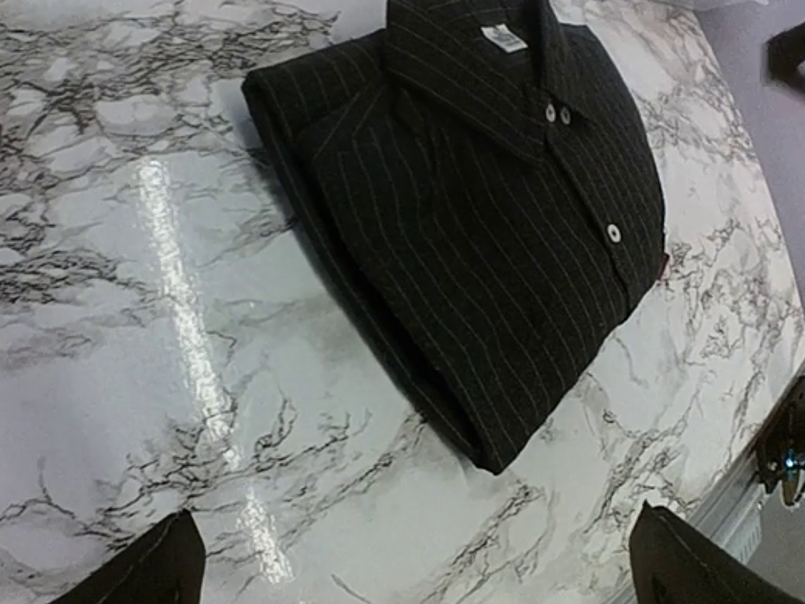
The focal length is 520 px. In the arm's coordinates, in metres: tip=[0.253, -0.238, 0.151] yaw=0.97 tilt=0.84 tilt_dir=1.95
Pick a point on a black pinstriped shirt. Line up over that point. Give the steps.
Black pinstriped shirt: at (469, 174)
Going straight down, the gripper lands at: (247, 465)
Gap right in the picture: about 0.101 m
Gap up in the picture: about 0.144 m
Picture right, in the arm's axes = (cos(yaw), sin(yaw)) = (cos(0.97), sin(0.97)) = (0.565, 0.825)
Picture up, in the arm's axes = (-sin(yaw), cos(yaw)) = (-0.825, 0.565)
Move = gap right * picture right + gap up * picture up = 0.101 * (0.565, 0.825) + 0.144 * (-0.825, 0.565) = (-0.062, 0.165) m
Target = tip + move = (0.253, -0.238) + (-0.062, 0.165) = (0.191, -0.073) m
Distance to move = sqrt((-0.062)^2 + 0.165^2) = 0.176 m
Lined up before moving (within 0.02 m)? 0.176 >= 0.02, so no
